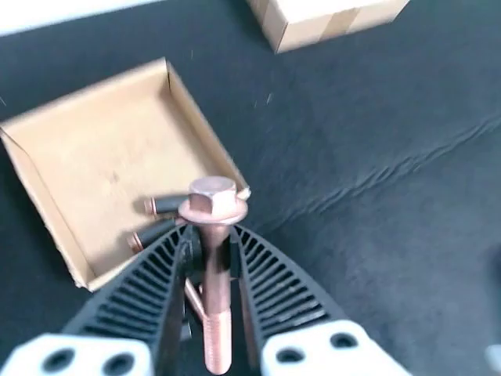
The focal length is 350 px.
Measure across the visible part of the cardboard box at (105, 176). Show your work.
True size ≈ 16.9 cm
Endpoints: (39, 212), (206, 122)
Apparent size = sqrt((206 - 39)^2 + (212 - 122)^2) = 190 px
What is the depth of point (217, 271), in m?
0.129
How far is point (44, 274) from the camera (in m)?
0.321
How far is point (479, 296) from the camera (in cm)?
36.7
